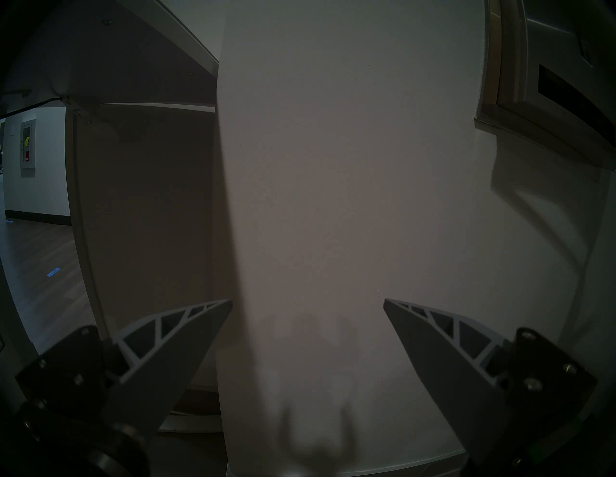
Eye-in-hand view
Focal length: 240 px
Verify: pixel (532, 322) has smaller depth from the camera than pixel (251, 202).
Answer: no
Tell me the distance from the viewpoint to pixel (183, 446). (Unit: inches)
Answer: 14.2
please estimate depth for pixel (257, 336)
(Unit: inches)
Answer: 10.8
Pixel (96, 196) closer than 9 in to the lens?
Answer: no
